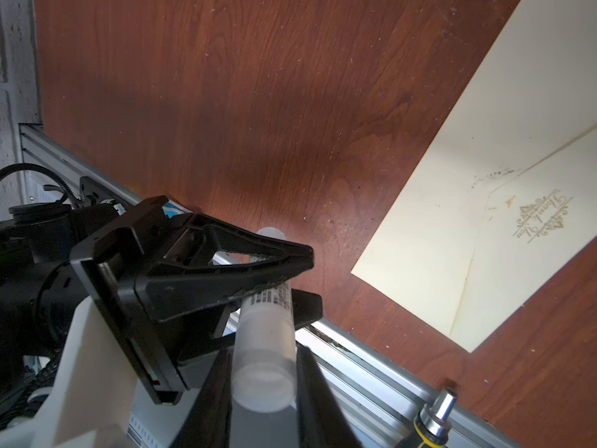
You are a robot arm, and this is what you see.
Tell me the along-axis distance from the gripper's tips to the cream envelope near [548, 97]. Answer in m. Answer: 0.108 metres
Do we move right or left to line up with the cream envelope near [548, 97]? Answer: Right
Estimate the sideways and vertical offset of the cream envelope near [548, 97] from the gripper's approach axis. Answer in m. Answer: Right by 0.181 metres and up by 0.080 metres
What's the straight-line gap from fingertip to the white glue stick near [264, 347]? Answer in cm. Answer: 0.9 centimetres
